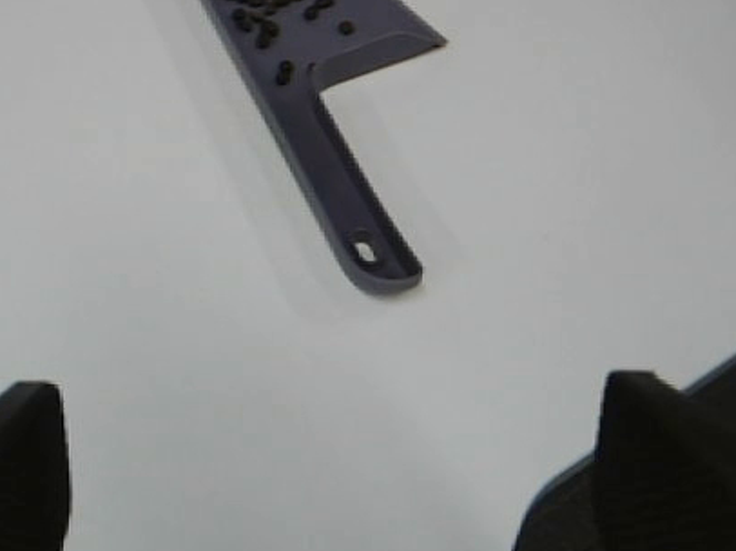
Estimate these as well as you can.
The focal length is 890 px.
Find the distance between the surface at 102,450 and the surface at 698,167. Tell me briefly.

It's about 29.7 cm.

Is the surface at 698,167 set back farther from the camera than the surface at 102,450? (Y/N)

Y.

From where this photo was taken, how far away is the surface at 96,388? Tell me briefly.

The camera is 37.4 cm from the surface at 96,388.

I want to know how far the surface at 372,147 is from the camera. Tell me briefly.

The camera is 43.6 cm from the surface at 372,147.

Is the surface at 648,419 more than 20 cm from where the picture was taken? (Y/N)

N.

How far is the surface at 96,388 to the surface at 648,419? Tell me briefly.

~30.7 cm

